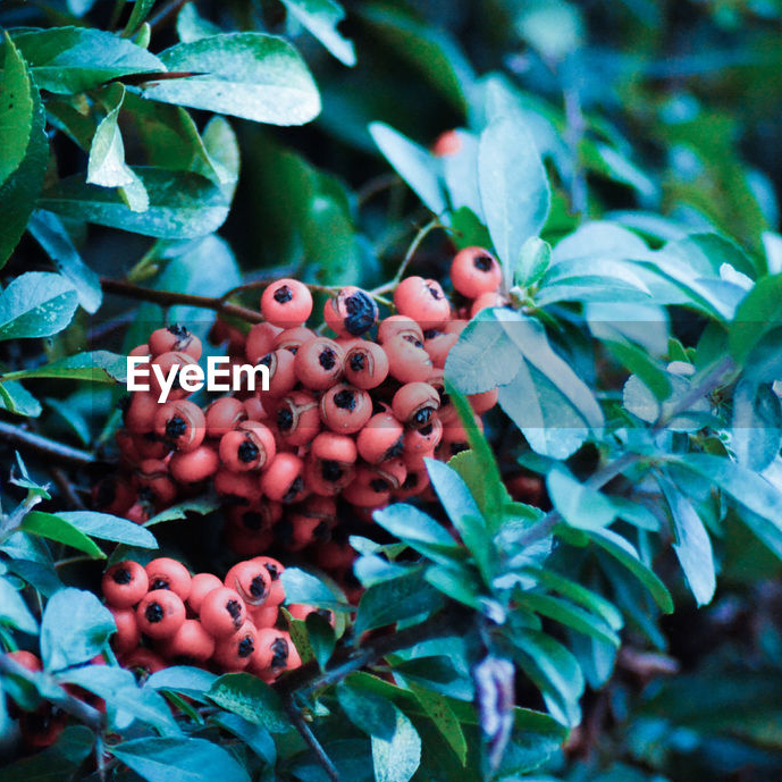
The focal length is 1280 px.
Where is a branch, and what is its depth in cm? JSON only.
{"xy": [179, 300], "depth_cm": 19.0}
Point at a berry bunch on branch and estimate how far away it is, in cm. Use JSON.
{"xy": [308, 413], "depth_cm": 17.0}
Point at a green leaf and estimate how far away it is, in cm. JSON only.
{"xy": [2, 186], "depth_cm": 16.3}
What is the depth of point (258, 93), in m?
0.182
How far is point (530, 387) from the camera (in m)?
0.165
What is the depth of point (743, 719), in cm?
24.9
